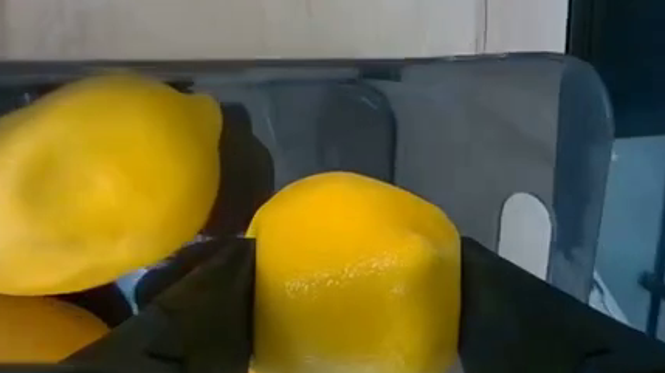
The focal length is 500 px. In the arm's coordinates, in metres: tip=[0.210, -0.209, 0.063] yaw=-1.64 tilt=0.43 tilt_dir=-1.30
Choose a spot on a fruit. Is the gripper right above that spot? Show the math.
Fruit: pixel (73, 191)
Where the gripper would land: (355, 265)
Offset right in the picture ≈ -0.055 m
Offset up in the picture ≈ 0.017 m
Picture right, in the arm's axes = (cos(yaw), sin(yaw)) = (cos(-1.64), sin(-1.64)) = (-0.069, -0.998)
Picture up, in the arm's axes = (-sin(yaw), cos(yaw)) = (0.998, -0.069)
Move = offset right · picture right + offset up · picture up = -0.055 · (-0.069, -0.998) + 0.017 · (0.998, -0.069) = (0.021, 0.054) m
Target = tip + move = (0.210, -0.209) + (0.021, 0.054) = (0.231, -0.155) m
Distance to move = √(0.021² + 0.054²) = 0.058 m
Lined up (within 0.02 m)? 0.058 ≥ 0.02, so no
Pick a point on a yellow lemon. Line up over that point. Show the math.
Yellow lemon: pixel (358, 243)
Where the gripper would land: (355, 265)
Offset right in the picture ≈ -0.007 m
Offset up in the picture ≈ 0.011 m
Picture right, in the arm's axes = (cos(yaw), sin(yaw)) = (cos(-1.64), sin(-1.64)) = (-0.069, -0.998)
Picture up, in the arm's axes = (-sin(yaw), cos(yaw)) = (0.998, -0.069)
Move = offset right · picture right + offset up · picture up = -0.007 · (-0.069, -0.998) + 0.011 · (0.998, -0.069) = (0.011, 0.006) m
Target = tip + move = (0.210, -0.209) + (0.011, 0.006) = (0.221, -0.203) m
Distance to move = √(0.011² + 0.006²) = 0.013 m
Already lined up (within 0.02 m)? 0.013 < 0.02, so yes
